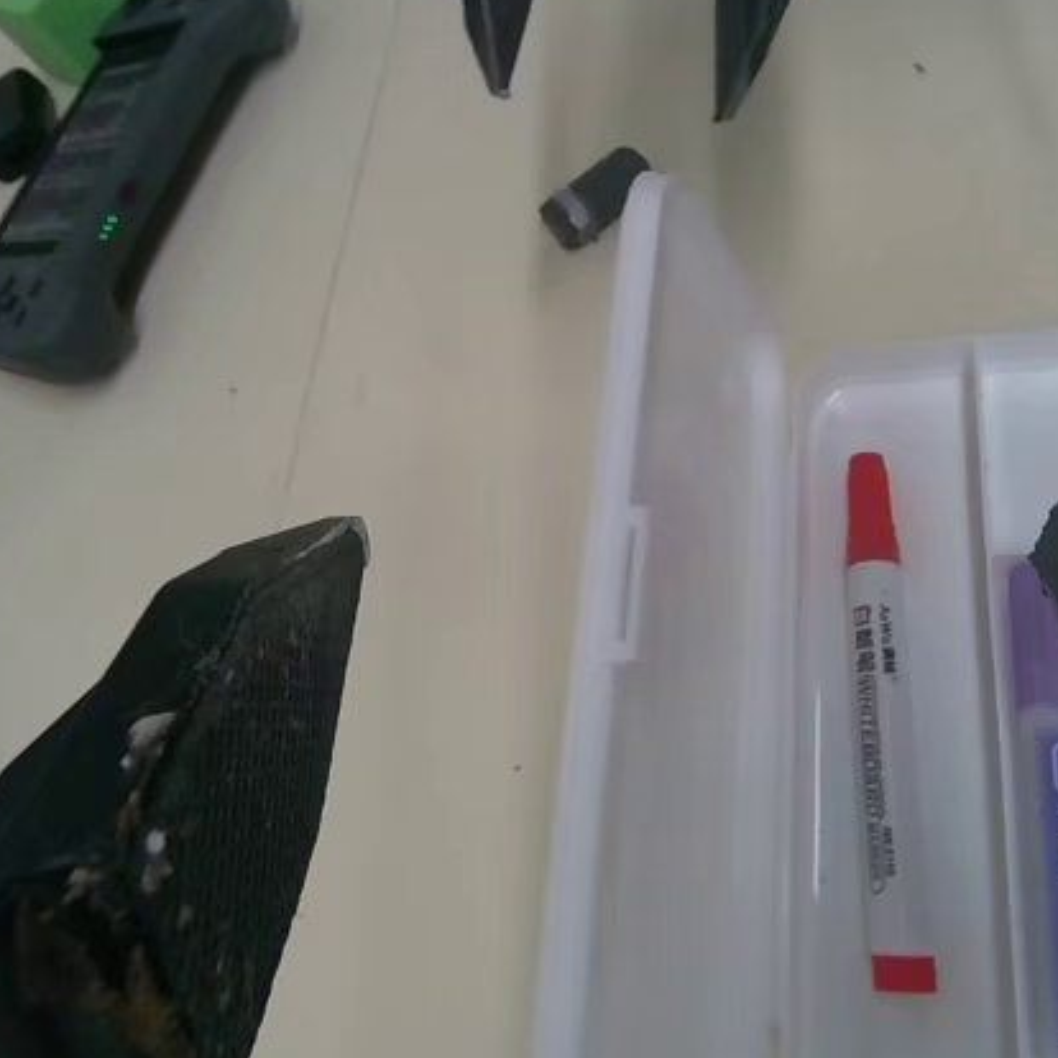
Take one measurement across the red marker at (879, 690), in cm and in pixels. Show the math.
Physical size ~ 12.7 cm
Edges: (859, 453), (905, 993)
Size in pixels = sqrt((905 - 859)**2 + (993 - 453)**2) = 542 px
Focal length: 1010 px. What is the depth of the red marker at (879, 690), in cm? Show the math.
Depth = focal length * physical size / size in pixels = 1010 * 12.7 / 542 = 23.7 cm
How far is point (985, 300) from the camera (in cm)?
28.4
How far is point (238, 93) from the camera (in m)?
0.469
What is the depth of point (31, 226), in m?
0.422
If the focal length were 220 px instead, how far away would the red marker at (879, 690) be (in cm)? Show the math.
Depth = focal length * physical size / size in pixels = 220 * 12.7 / 542 = 5.2 cm
